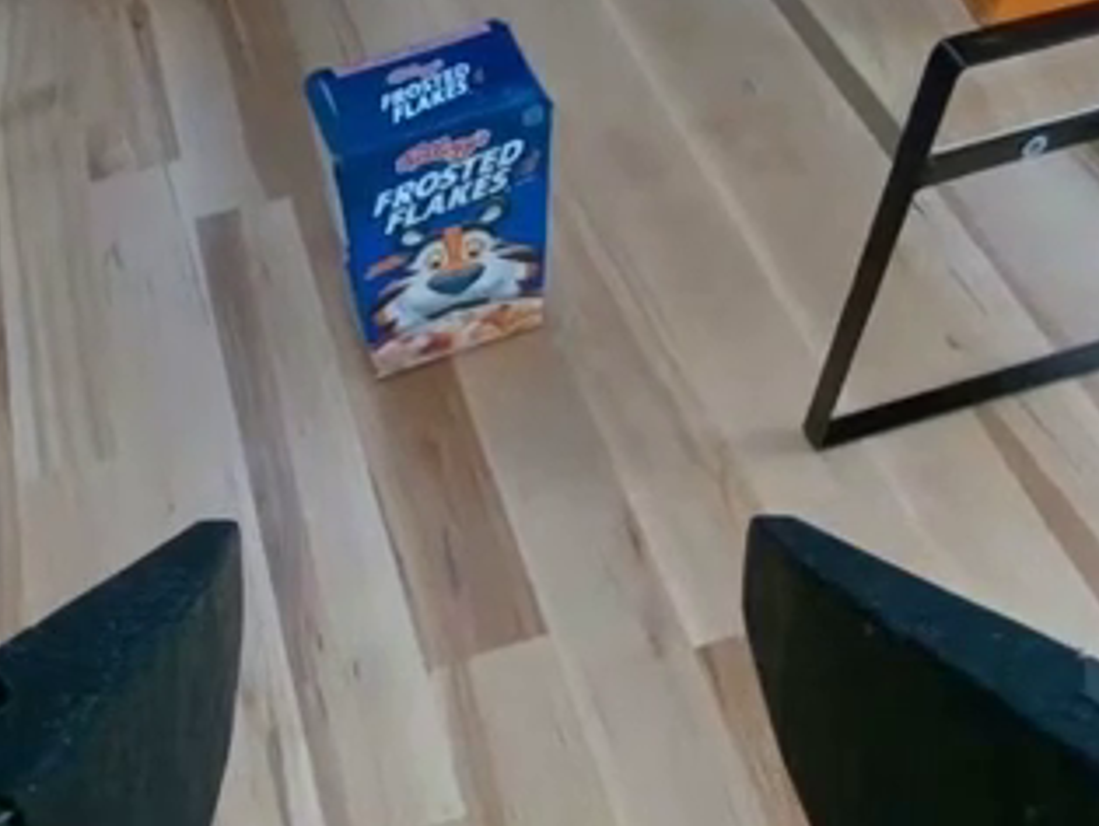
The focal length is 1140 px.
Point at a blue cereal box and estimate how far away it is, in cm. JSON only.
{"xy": [435, 110], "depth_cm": 36.0}
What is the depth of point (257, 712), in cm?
38.0
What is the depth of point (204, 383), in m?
0.459
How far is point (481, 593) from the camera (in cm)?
39.9
